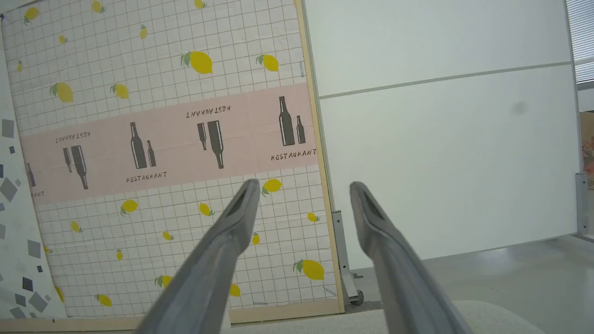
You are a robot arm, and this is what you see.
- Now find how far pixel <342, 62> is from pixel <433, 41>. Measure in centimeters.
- 39.9 centimeters
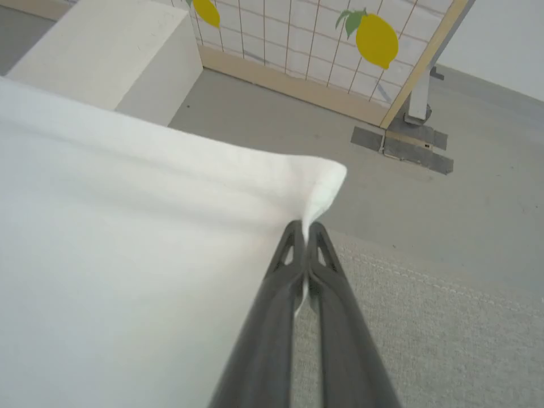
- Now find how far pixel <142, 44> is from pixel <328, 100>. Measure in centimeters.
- 39.7 centimeters
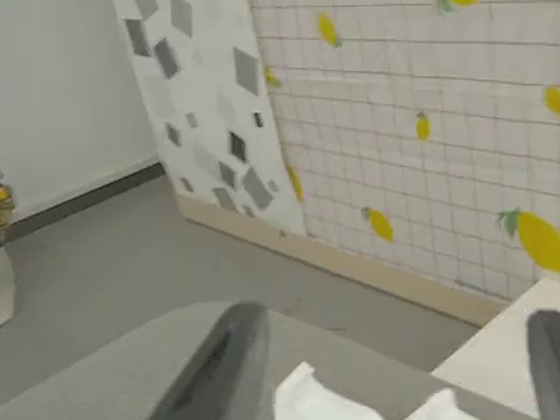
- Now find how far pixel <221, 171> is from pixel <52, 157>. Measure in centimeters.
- 73.2 centimeters
